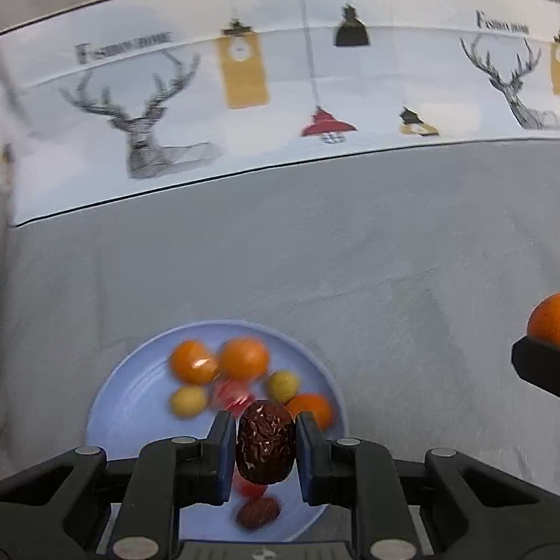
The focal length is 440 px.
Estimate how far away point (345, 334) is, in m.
0.39
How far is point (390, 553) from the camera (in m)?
0.06
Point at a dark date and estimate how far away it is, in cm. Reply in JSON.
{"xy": [265, 449], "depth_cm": 13.5}
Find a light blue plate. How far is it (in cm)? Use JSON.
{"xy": [131, 414], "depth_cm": 34.1}
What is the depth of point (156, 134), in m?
0.55
